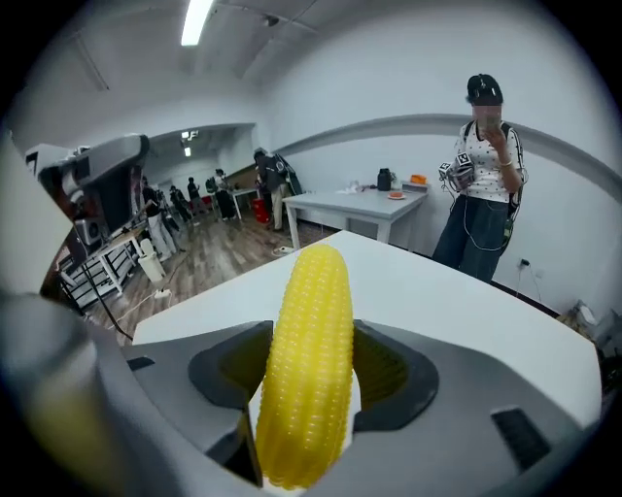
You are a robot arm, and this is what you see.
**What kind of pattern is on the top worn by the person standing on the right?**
The white top has small dark spots on it.

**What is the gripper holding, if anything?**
The gripper is holding a yellow corn cob between its two jaws.

**Which of the two, the spot at pixel (391, 291) or the spot at pixel (369, 122), is further from the camera?**
spot at pixel (369, 122)

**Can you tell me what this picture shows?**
A wide-angle view from a gripper shows it above a white table in a room with white walls and a wooden floor, with a person in a dark cap standing nearby and others in the background.

**farther from camera: the corn cob at (311, 358) than the spot at pixel (218, 161)? Reply YES or NO.**
NO

**Which is closest to the camera between the spot at pixel (338, 138) and the spot at pixel (410, 298)?**
spot at pixel (410, 298)

**In this image, which is closer: the spot at pixel (237, 140) or the spot at pixel (432, 245)?**
spot at pixel (432, 245)

